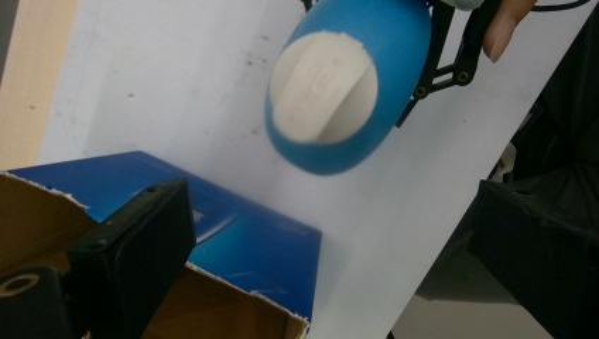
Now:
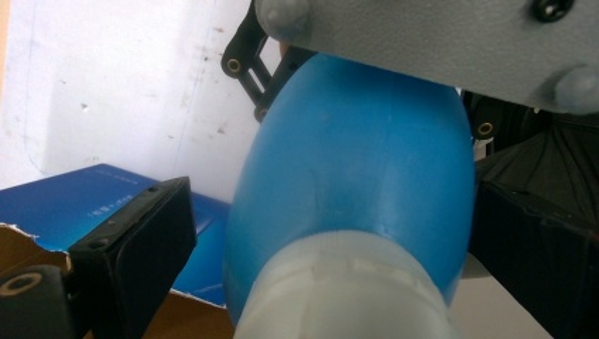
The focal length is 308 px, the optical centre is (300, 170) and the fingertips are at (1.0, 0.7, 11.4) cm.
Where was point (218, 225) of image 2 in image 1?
[244, 220]
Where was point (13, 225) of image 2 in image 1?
[69, 194]
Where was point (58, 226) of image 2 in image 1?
[104, 201]
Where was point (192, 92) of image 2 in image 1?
[232, 93]
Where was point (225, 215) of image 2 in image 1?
[252, 213]
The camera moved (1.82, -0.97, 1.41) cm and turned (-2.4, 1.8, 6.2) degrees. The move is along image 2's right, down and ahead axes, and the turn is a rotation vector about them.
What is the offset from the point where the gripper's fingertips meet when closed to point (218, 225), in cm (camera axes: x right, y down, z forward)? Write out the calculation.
Same point in image 1: (244, 220)
Lens distortion: small
With the camera's turn undone = (244, 220) rotated by (2.4, -1.8, -6.2) degrees = (239, 213)
Parallax in x = 239 − 218 = 21 px
Pixels from centre = 239 − 300 = -61 px
Depth = (focal length × move right − pixels from centre × move ahead) / parallax = (308 × 1.82 − (-61) × 1.41) / 21 = (560.56 − (-86.01)) / 21 = 646.57 / 21 = 30.8 cm
Right of the camera = (x − centre x) × depth / focal length = (218 − 300) × 30.8 / 308 = -8.2 cm
Down from the camera = (y − centre y) × depth / focal length = (225 − 170) × 30.8 / 308 = 5.5 cm
Offset = (right, down, depth) − fingertips = (-8.2, 5.5, 30.8) − (1.0, 0.7, 11.4) = (-9.2, 4.8, 19.4) cm
Between the fingers? no
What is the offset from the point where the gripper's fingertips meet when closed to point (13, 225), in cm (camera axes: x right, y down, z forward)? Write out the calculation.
Same point in image 1: (69, 194)
Lens distortion: small
With the camera's turn undone = (69, 194) rotated by (2.4, -1.8, -6.2) degrees = (58, 207)
Parallax in x = 58 − 13 = 45 px
Pixels from centre = 58 − 300 = -242 px
Depth = (focal length × move right − pixels from centre × move ahead) / parallax = (308 × 1.82 − (-242) × 1.41) / 45 = (560.56 − (-341.22)) / 45 = 901.78 / 45 = 20.0 cm
Right of the camera ≈ -18.8 cm
Down from the camera ≈ 3.6 cm
Offset = (right, down, depth) − fingertips = (-18.8, 3.6, 20.0) − (1.0, 0.7, 11.4) = (-19.8, 2.9, 8.6) cm
Between the fingers? no
